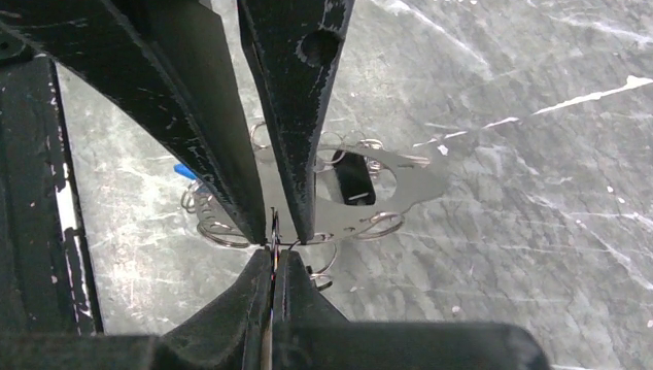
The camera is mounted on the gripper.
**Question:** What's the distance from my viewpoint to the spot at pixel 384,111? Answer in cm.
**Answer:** 33.2 centimeters

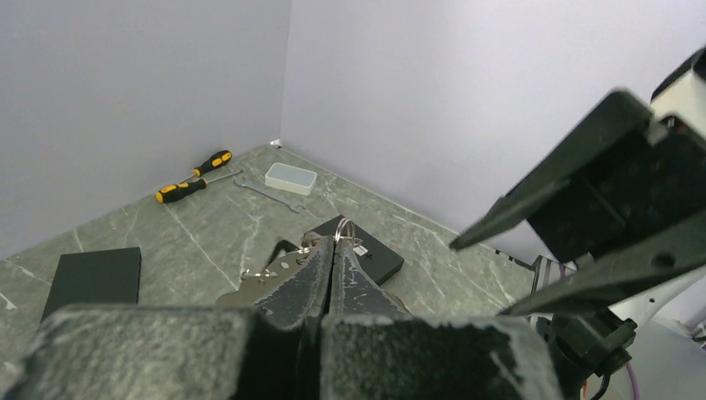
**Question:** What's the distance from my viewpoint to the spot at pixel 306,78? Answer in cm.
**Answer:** 87.1 centimeters

